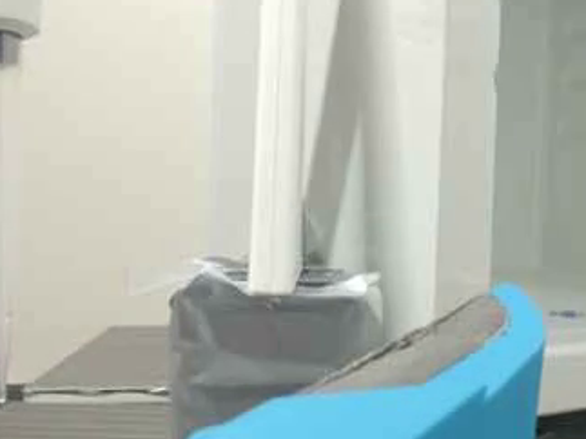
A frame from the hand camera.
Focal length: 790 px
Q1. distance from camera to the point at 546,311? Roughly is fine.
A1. About 51 centimeters from the camera.

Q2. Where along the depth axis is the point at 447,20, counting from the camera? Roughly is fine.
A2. 37 centimeters from the camera.

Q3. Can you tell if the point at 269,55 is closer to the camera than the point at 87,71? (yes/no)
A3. Yes.

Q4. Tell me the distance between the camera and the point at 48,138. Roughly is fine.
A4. The depth is 128 centimeters.

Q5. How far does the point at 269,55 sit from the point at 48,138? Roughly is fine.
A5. Just about 98 centimeters.

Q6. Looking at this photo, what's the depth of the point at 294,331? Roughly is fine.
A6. It's about 36 centimeters away.

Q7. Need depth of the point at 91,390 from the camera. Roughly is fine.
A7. Maybe 64 centimeters.

